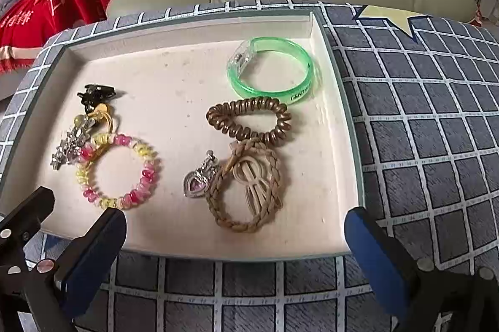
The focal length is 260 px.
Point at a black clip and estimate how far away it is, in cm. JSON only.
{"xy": [95, 94], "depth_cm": 21.9}
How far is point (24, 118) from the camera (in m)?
0.199
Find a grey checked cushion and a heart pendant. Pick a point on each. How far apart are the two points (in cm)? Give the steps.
Grey checked cushion: pixel (452, 143), depth ≈ 16.9 cm
Heart pendant: pixel (198, 183), depth ≈ 17.7 cm
Difference across the image ≈ 21.9 cm
Depth difference = 17.7 - 16.9 = 0.8 cm
Straight-line distance = sqrt(difference across the image^2 + depth difference^2) = sqrt(21.9^2 + 0.8^2) = 21.9 cm
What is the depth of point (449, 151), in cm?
16.6
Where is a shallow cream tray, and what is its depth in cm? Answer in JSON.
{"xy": [342, 118], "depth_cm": 16.6}
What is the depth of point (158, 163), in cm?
19.1
